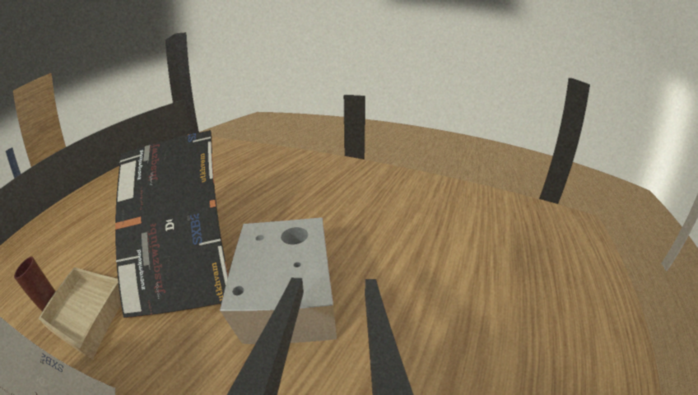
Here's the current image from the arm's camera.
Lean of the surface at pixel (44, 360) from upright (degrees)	25
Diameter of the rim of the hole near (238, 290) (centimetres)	0.9
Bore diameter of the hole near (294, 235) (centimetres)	2.4
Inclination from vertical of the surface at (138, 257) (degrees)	52
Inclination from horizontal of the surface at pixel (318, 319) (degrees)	90
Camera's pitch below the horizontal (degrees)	31
